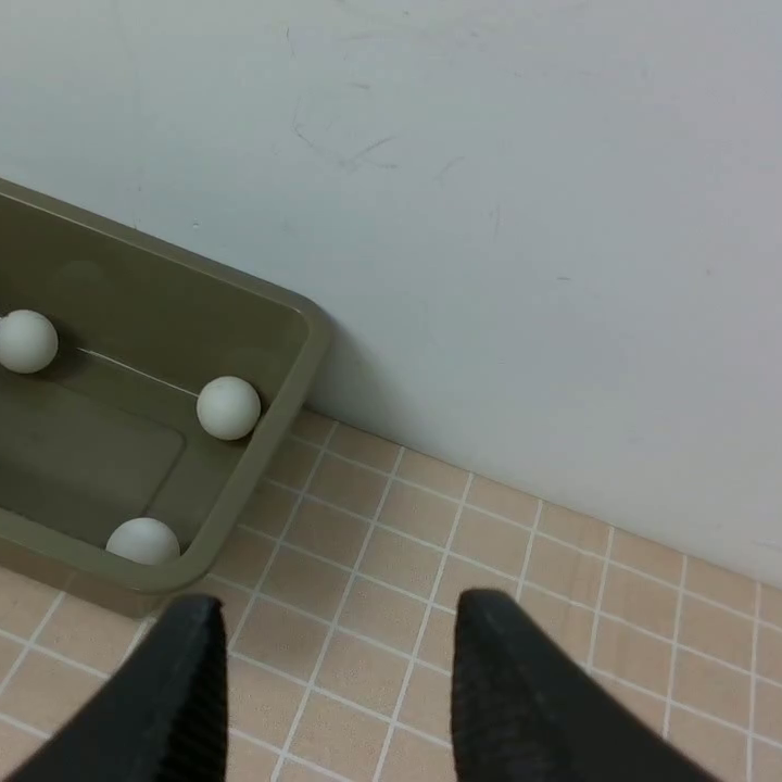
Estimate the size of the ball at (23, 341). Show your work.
Physical size: about 4.0 cm
Edges: (1, 364), (47, 319)
Apparent size = sqrt((47 - 1)^2 + (364 - 319)^2) = 64 px
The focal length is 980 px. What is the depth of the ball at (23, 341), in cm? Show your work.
Distance from the camera = focal length * physical size / apparent size = 980 * 4.0 / 64 = 61.2 cm
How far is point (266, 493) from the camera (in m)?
0.615
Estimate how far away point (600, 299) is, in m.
0.541
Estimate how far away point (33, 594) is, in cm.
53.9
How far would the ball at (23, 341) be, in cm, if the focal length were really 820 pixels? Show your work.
Distance from the camera = focal length * physical size / apparent size = 820 * 4.0 / 64 = 51.2 cm
